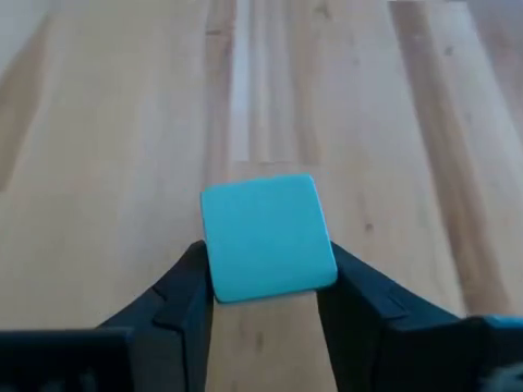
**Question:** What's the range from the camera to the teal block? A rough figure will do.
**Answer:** about 8cm

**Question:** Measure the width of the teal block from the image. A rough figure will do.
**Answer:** about 3cm

